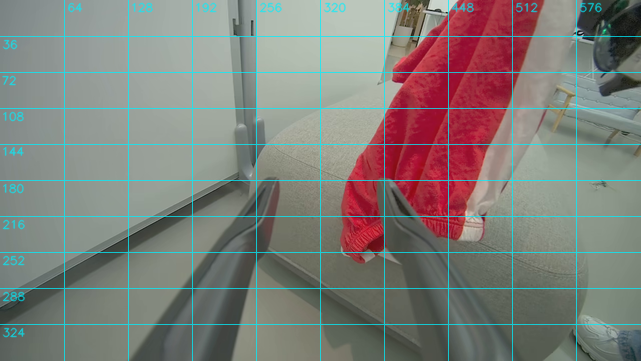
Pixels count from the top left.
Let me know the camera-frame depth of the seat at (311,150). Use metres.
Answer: Approx. 0.421 meters.
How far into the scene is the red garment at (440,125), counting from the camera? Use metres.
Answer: Approx. 0.210 meters.
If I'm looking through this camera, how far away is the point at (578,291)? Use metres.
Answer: Approx. 0.277 meters.
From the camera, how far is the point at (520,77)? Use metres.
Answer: Approx. 0.171 meters.
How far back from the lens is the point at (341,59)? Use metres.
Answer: Approx. 1.009 meters.
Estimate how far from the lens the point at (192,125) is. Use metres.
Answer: Approx. 0.579 meters.
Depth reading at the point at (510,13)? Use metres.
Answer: Approx. 0.162 meters.
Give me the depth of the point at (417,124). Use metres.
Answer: Approx. 0.215 meters.
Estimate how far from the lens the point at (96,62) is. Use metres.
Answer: Approx. 0.382 meters.
